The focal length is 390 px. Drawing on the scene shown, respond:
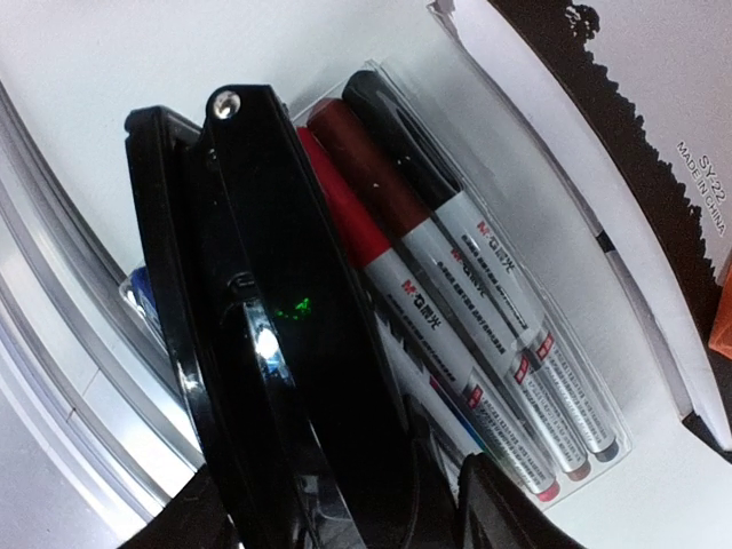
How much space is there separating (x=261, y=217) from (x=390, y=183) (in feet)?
0.130

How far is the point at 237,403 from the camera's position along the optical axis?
0.228ft

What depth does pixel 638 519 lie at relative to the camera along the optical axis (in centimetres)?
11.4

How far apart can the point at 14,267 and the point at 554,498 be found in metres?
0.227

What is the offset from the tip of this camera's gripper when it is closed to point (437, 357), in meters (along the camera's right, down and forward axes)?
(0.019, -0.030, 0.007)

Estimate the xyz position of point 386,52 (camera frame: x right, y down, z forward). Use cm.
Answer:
(0.9, -6.8, 10.7)

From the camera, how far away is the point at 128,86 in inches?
4.64

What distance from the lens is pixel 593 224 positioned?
10.5cm

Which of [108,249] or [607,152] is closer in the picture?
[607,152]

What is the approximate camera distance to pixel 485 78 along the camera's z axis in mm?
105

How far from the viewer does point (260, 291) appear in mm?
70

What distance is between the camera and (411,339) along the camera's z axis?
0.329 feet

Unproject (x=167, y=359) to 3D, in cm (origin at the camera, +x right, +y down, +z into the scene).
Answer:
(-6.3, 2.8, 11.8)

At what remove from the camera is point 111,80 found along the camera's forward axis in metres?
0.118

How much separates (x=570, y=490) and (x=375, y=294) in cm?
10.5

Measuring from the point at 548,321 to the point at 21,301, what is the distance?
0.194 meters

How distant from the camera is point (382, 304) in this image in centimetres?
9.9

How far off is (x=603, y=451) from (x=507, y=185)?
91mm

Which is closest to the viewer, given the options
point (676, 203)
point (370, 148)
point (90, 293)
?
point (676, 203)

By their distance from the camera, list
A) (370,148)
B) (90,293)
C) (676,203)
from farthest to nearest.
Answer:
(90,293) > (370,148) > (676,203)

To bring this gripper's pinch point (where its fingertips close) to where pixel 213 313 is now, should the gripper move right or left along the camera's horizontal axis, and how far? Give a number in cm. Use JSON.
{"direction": "left", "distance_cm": 3.0}

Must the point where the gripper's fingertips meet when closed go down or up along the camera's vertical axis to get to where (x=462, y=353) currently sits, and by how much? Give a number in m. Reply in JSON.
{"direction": "up", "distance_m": 0.031}

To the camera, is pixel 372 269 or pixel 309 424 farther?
pixel 372 269

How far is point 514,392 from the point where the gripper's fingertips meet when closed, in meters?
0.047

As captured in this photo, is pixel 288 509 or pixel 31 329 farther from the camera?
pixel 31 329

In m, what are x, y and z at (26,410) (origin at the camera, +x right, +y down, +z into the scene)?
(-0.150, 0.061, 0.128)

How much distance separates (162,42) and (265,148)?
0.093 m
